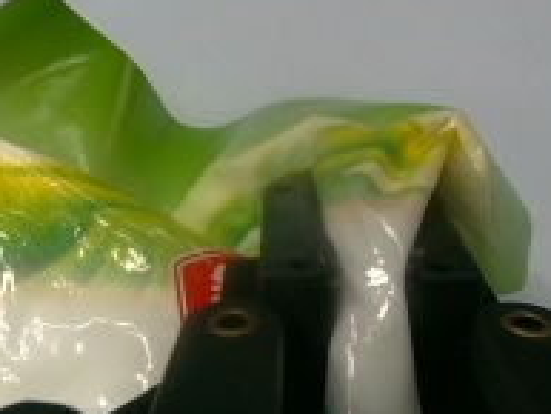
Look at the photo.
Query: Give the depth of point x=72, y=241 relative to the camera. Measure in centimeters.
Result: 10 cm
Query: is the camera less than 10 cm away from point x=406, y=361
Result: Yes
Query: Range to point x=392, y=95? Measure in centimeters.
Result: 23 cm
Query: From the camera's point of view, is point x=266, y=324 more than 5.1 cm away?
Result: Yes
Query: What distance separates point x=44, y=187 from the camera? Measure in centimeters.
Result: 11 cm
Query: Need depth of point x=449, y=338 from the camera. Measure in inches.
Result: 3 in
